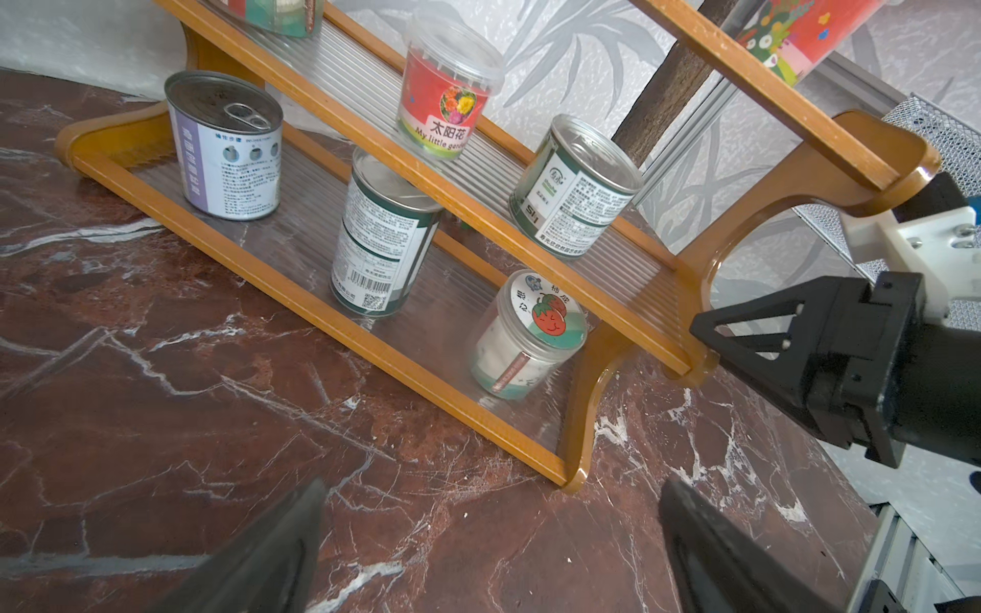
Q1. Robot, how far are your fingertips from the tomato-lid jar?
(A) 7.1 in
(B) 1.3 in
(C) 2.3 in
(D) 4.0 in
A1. (A) 7.1 in

